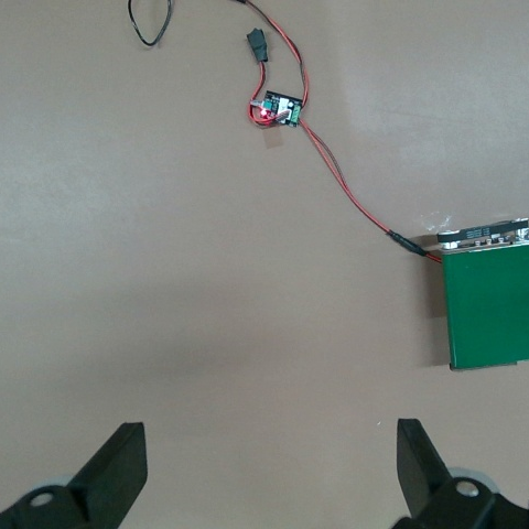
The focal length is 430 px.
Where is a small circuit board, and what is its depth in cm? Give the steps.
Location: (277, 104)
Endpoints: (262, 104), (299, 113)
Size in the image = sqrt((299 - 262)**2 + (113 - 104)**2) = 38 px
True size ~ 4.8 cm
Depth = focal length * true size / size in the image = 430 * 4.8 / 38 = 54.3 cm
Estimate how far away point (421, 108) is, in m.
0.555
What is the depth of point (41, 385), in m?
0.632
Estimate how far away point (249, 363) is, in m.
0.620
